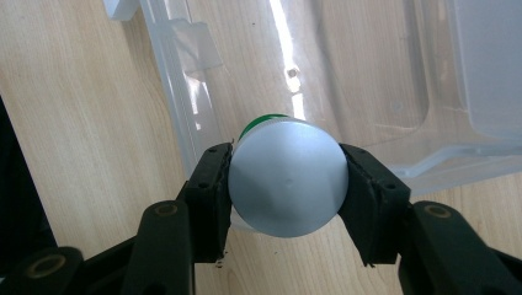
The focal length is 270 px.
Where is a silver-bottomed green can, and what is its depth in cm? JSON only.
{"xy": [286, 178], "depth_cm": 8.7}
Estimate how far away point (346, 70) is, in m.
0.216
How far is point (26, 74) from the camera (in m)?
0.207
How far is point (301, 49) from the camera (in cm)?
21.2
